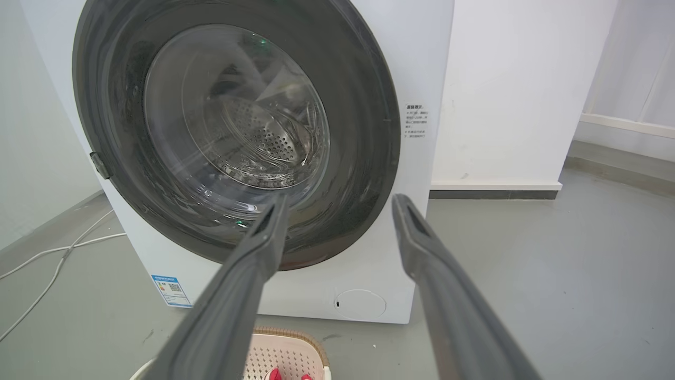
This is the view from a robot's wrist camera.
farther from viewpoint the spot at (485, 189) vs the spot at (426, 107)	the spot at (485, 189)
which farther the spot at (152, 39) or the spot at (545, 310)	the spot at (545, 310)
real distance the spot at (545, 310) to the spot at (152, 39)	36.8 in
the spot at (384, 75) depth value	11.6 in
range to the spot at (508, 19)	29.0 in
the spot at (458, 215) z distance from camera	38.0 in
